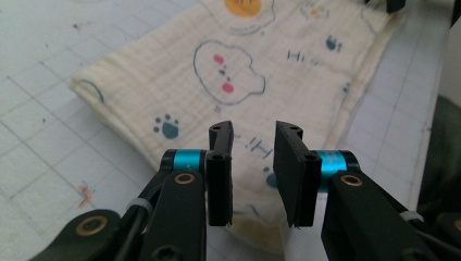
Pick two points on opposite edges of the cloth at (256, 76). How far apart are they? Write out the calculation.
True size ≈ 15.6 cm
Opposite edges: (169, 20), (343, 132)
Apparent size = √((343 − 169)² + (132 − 20)²) = 207 px
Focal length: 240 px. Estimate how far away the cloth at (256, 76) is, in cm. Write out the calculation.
Depth = focal length × true size ÷ apparent size = 240 × 15.6 ÷ 207 = 18.1 cm
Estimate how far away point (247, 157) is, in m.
0.138
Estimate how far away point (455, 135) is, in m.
0.261
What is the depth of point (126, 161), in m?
0.127
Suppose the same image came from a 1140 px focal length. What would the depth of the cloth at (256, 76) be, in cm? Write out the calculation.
Depth = focal length × true size ÷ apparent size = 1140 × 15.6 ÷ 207 = 85.9 cm
